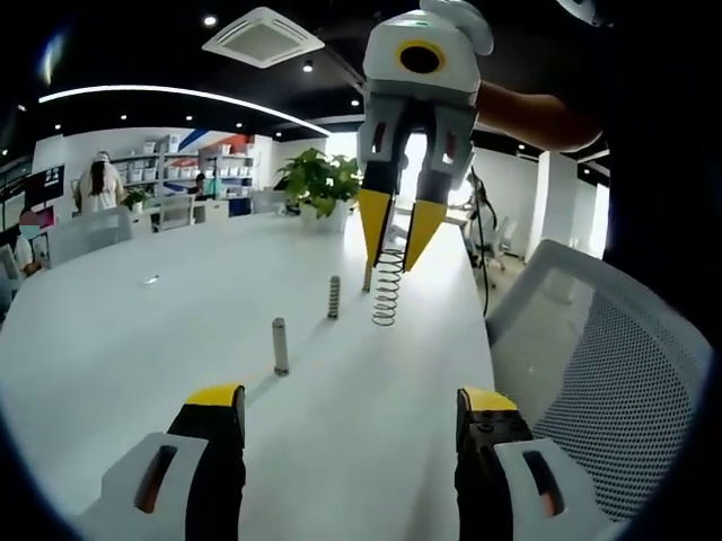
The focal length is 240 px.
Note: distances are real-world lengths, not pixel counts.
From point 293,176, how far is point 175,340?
2.557ft

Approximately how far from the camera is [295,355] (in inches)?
9.37

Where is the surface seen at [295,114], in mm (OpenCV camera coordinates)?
(-1469, -4017, 4620)

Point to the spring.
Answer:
(386, 292)

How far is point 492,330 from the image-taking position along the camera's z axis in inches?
13.03

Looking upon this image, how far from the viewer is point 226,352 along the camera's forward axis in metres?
0.222

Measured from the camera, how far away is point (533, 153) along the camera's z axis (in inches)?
148.66

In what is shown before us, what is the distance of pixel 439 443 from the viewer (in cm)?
14.7

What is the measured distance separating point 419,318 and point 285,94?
17.445ft

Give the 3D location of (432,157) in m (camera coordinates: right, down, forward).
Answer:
(0.050, -0.081, 0.136)

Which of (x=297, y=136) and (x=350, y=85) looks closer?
(x=350, y=85)

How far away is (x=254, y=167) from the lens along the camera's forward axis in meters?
5.544

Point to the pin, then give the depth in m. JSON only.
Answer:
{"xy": [281, 344], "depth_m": 0.196}

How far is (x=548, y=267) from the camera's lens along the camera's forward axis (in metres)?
0.264

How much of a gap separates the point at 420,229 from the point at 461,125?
0.085 metres

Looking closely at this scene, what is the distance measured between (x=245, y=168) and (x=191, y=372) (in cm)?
657.6

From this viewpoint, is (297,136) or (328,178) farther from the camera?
(297,136)

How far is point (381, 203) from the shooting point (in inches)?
5.63
